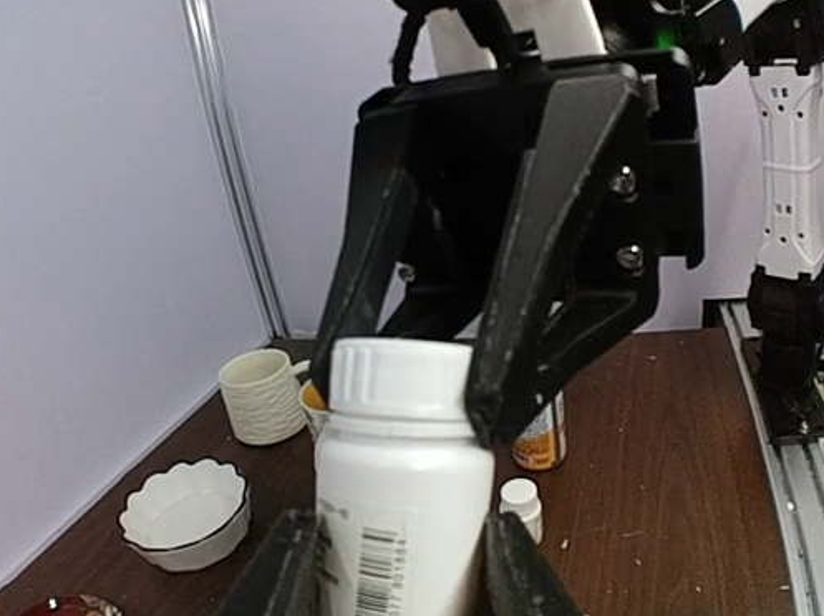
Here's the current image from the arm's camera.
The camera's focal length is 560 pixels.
If a printer prints this photo starting from its top edge, which of the white bottle at (405, 476) or the cap at (383, 376) gets printed first?

the cap

If pixels are streamed from the bottom row upward, does the cap at (383, 376) arrive after the white bottle at (405, 476)?

yes

